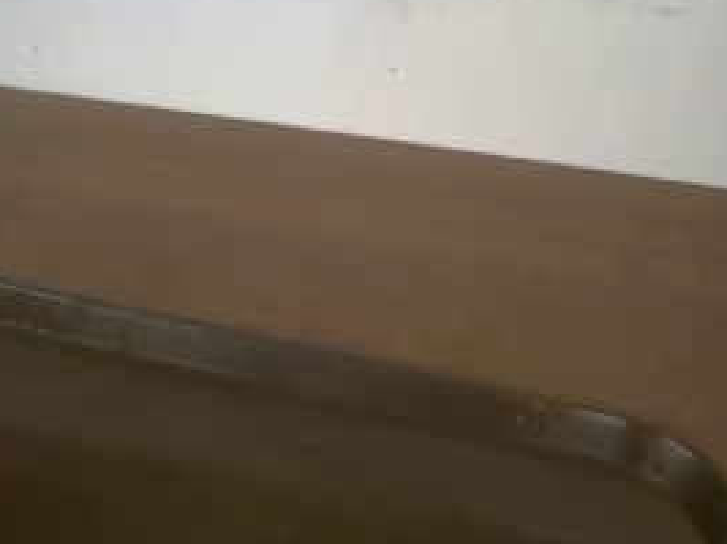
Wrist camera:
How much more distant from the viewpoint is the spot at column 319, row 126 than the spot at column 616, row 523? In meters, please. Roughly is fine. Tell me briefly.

0.32 meters farther.

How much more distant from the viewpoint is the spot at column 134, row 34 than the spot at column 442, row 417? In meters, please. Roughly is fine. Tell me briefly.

0.26 meters farther.

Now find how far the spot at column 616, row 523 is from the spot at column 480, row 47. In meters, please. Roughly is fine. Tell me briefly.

0.37 meters

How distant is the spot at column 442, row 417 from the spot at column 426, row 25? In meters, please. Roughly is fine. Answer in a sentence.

They're about 0.32 meters apart.

